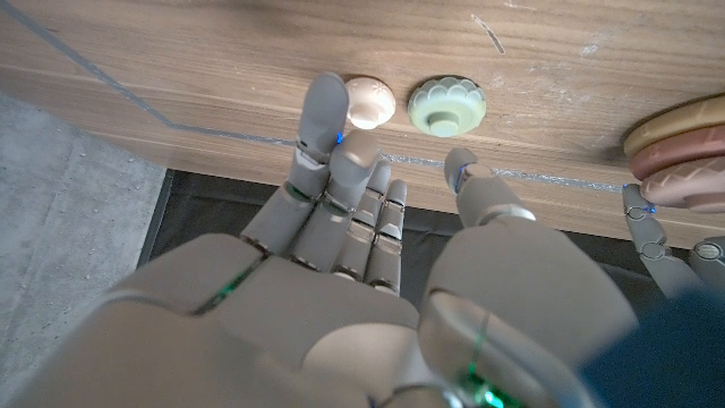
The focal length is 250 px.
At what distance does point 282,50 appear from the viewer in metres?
0.197

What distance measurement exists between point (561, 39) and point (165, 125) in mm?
461

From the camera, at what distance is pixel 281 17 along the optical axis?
171 millimetres

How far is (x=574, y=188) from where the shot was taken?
13.99 inches

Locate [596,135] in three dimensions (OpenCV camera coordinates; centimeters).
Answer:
(21.3, -6.6, 23.4)

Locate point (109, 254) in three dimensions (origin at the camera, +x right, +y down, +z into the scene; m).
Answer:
(-0.540, 0.080, 0.531)

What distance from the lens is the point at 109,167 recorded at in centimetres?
50.6

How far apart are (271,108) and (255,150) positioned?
5.81 inches

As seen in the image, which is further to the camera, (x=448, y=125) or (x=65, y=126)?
(x=65, y=126)

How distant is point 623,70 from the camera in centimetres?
16.7

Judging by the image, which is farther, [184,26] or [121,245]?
[121,245]

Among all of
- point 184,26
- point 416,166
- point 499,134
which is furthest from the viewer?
point 416,166

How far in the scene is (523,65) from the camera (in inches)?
6.87

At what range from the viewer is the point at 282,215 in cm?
9.7

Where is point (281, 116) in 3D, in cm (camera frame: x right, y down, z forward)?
(-9.8, -10.3, 29.0)

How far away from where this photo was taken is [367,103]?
0.699 feet

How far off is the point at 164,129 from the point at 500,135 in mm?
462

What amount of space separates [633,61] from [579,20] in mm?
53

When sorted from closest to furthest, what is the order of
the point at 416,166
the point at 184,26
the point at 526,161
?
1. the point at 184,26
2. the point at 526,161
3. the point at 416,166

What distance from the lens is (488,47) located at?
0.165 meters

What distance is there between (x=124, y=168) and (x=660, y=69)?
792 millimetres

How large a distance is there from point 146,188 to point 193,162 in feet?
0.577

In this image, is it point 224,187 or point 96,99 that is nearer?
point 96,99
